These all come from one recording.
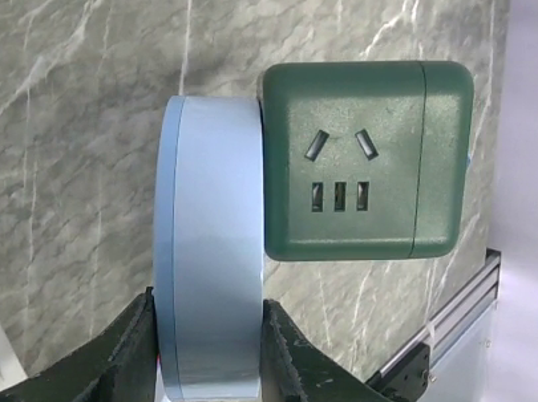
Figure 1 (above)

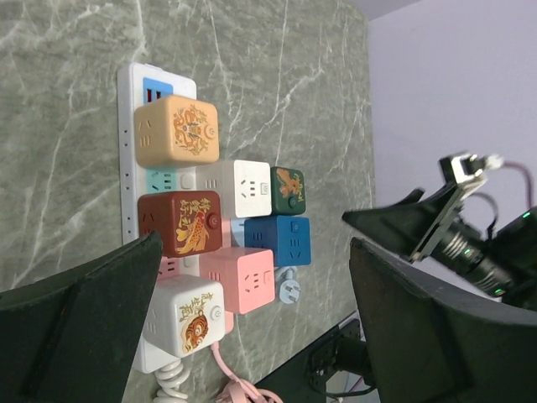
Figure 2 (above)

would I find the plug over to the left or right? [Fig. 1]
right
